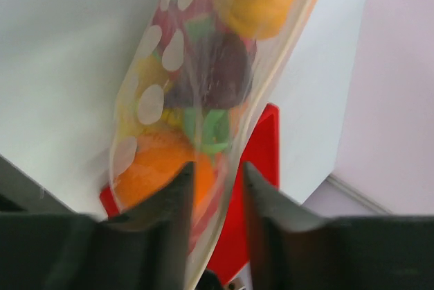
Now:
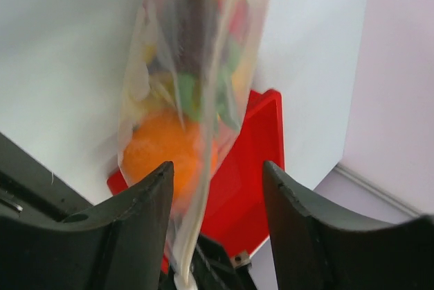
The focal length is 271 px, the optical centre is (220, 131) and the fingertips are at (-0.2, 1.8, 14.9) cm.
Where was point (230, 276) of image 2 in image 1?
out of view
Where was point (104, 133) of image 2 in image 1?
[97, 148]
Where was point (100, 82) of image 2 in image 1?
[94, 97]
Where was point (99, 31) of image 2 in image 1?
[96, 44]
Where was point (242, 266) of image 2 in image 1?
out of view
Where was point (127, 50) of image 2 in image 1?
[124, 63]
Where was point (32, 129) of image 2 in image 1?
[22, 143]
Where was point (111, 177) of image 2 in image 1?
[103, 191]
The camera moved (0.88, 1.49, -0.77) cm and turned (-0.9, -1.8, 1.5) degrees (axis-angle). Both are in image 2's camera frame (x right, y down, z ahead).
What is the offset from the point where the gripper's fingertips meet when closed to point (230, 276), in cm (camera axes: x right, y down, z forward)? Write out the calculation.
Same point in image 1: out of view, so can't triangulate
Estimated depth ≈ 21.5 cm
Right of the camera = (x - centre x) × depth / focal length = (230 - 220) × 21.5 / 271 = 0.8 cm
Down from the camera = (y - centre y) × depth / focal length = (276 - 131) × 21.5 / 271 = 11.5 cm
From the fingertips = (right, down, depth) - fingertips = (0.8, 11.5, 21.5) - (-0.2, 1.8, 14.9) = (1.0, 9.7, 6.6) cm
Would the fingertips close on that exact spot? no
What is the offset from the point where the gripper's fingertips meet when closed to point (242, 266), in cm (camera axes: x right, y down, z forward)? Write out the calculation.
Same point in image 1: out of view, so can't triangulate
Estimated depth ≈ 24.8 cm
Right of the camera = (x - centre x) × depth / focal length = (242 - 220) × 24.8 / 271 = 2.0 cm
Down from the camera = (y - centre y) × depth / focal length = (266 - 131) × 24.8 / 271 = 12.4 cm
From the fingertips = (right, down, depth) - fingertips = (2.0, 12.4, 24.8) - (-0.2, 1.8, 14.9) = (2.2, 10.6, 9.9) cm
Would the fingertips close on that exact spot? no
